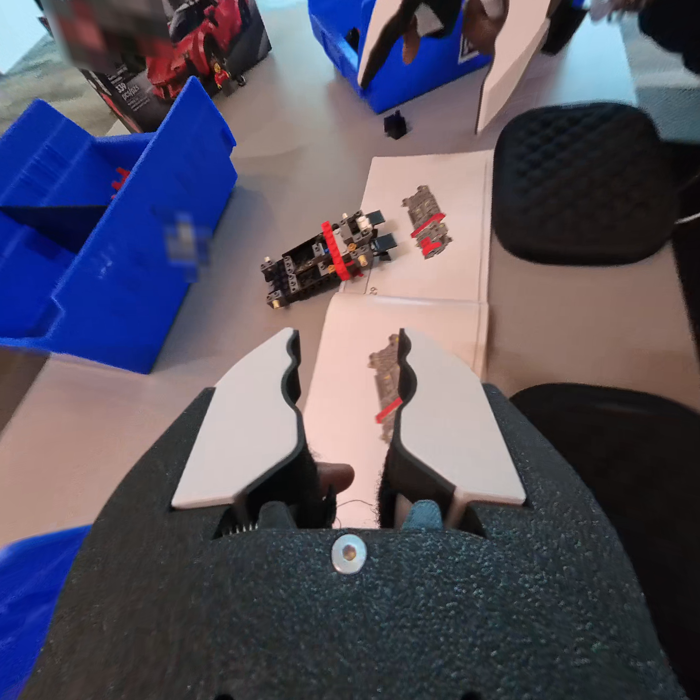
From where this photo was taken, how far away is the spot at column 536, row 42? Answer: 0.167 meters
From where this photo was taken, how far away is the spot at column 630, row 430? Answer: 0.168 meters
From where this photo was taken, how far away is the spot at column 642, row 405? Answer: 0.172 meters
From where this photo was taken, how far away is the spot at column 18, row 43? Answer: 3.138 meters
From where this photo was taken, how far away is the spot at column 676, row 194? Answer: 0.221 meters
